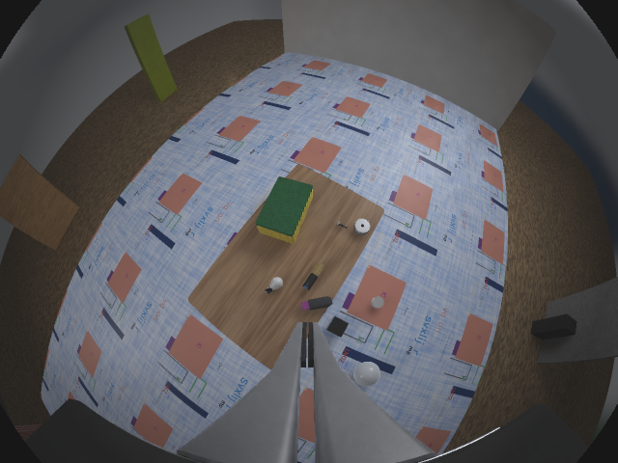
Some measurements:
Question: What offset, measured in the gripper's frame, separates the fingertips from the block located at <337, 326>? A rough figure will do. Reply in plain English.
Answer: You'd move 5 cm right, 12 cm down and 19 cm forward.

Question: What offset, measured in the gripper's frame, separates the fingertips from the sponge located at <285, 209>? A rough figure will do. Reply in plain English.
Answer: You'd move 4 cm left, 6 cm up and 27 cm forward.

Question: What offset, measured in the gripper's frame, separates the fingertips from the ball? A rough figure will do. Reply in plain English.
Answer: You'd move 9 cm right, 17 cm down and 13 cm forward.

